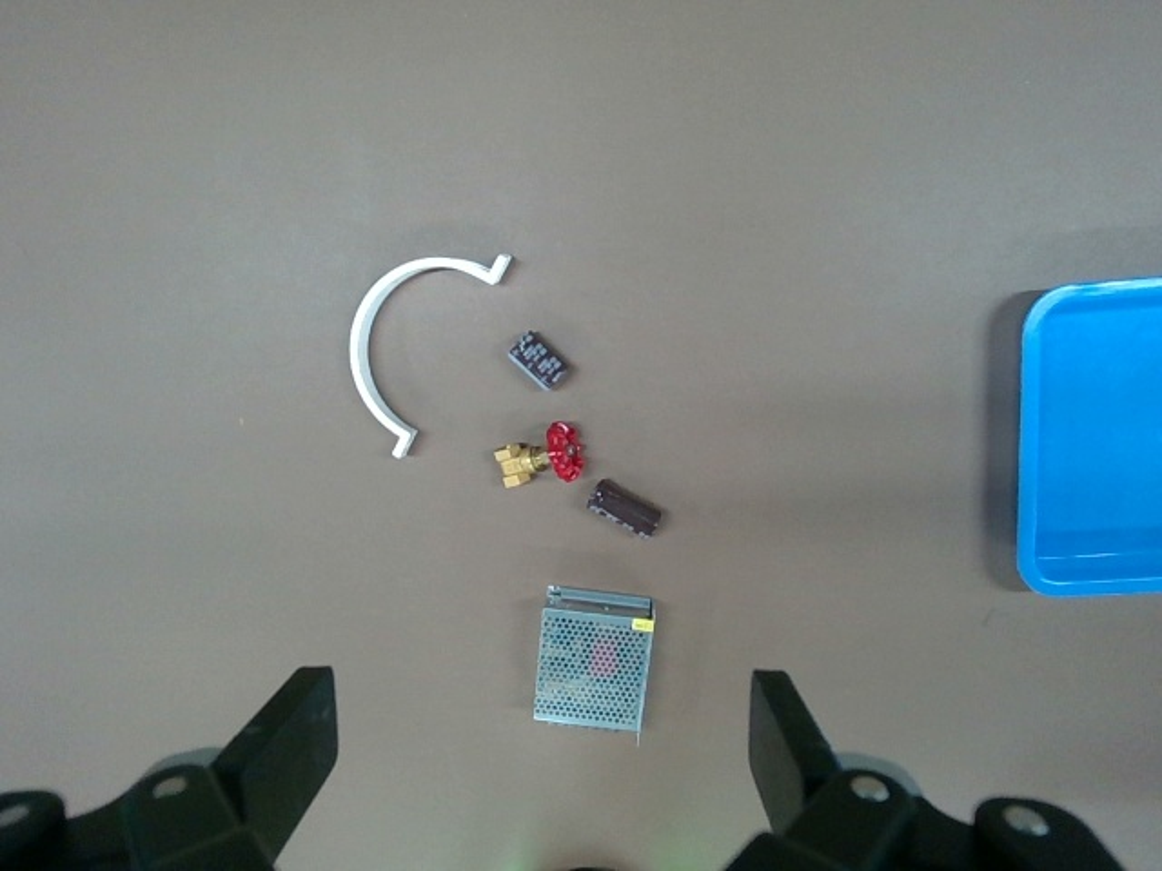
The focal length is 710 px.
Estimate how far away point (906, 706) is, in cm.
65.5
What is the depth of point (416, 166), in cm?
59.6
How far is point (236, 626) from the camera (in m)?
0.679
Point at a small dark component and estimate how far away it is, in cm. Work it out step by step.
Position in the image: (614, 503)
Opposite edges: (594, 492), (656, 526)
Size in the image = √((656 - 594)² + (526 - 492)²) = 71 px
Actual size ≈ 6.2 cm
Depth = focal length · actual size / size in the image = 710 · 6.2 / 71 = 62.0 cm
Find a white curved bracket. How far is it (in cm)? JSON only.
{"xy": [360, 331], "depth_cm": 60.3}
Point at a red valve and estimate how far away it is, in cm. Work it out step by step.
Position in the image: (567, 452)
Opposite edges: (565, 423), (565, 481)
Size in the image = 481 - 423 = 58 px
Actual size ≈ 4.9 cm
Depth = focal length · actual size / size in the image = 710 · 4.9 / 58 = 60.0 cm
